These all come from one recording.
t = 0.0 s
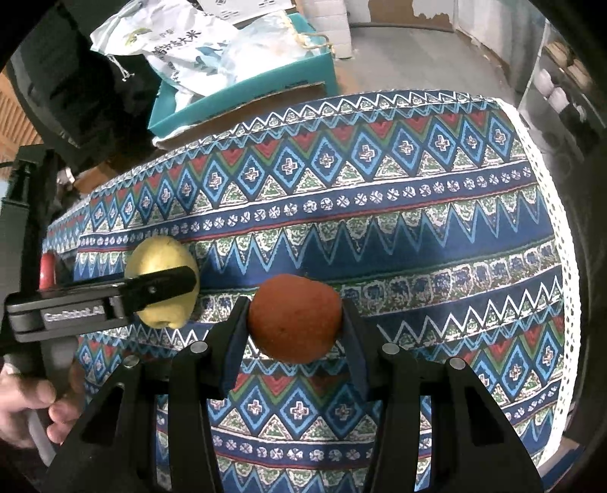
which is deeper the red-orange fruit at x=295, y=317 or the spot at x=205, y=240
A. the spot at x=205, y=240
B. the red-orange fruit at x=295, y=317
A. the spot at x=205, y=240
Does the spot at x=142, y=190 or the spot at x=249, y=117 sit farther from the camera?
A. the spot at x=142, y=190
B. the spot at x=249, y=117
B. the spot at x=249, y=117
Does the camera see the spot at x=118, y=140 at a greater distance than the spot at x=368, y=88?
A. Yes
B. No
B. No
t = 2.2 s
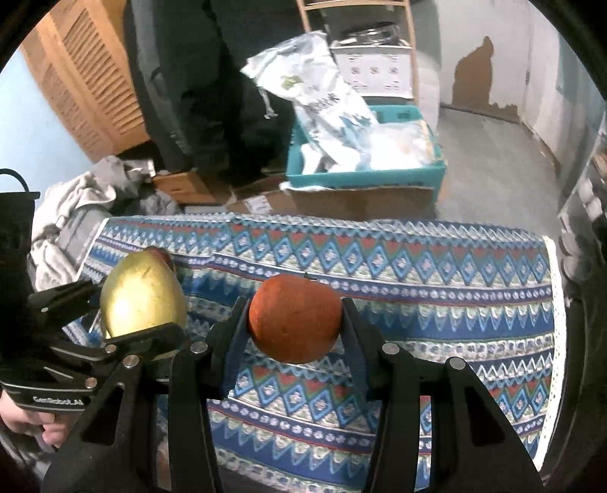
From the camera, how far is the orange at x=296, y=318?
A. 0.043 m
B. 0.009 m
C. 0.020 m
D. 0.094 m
D. 0.094 m
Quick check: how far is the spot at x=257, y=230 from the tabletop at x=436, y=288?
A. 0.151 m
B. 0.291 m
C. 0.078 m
B. 0.291 m
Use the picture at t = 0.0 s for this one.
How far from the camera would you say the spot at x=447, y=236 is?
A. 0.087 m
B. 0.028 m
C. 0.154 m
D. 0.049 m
C. 0.154 m
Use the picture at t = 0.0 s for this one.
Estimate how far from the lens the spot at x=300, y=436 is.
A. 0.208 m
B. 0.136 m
B. 0.136 m
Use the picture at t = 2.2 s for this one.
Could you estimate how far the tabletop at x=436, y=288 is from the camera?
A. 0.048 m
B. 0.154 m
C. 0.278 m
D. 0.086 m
C. 0.278 m
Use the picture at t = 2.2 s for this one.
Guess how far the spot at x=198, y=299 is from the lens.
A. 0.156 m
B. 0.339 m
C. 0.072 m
B. 0.339 m
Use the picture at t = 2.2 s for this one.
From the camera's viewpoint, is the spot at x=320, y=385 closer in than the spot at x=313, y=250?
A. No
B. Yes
B. Yes
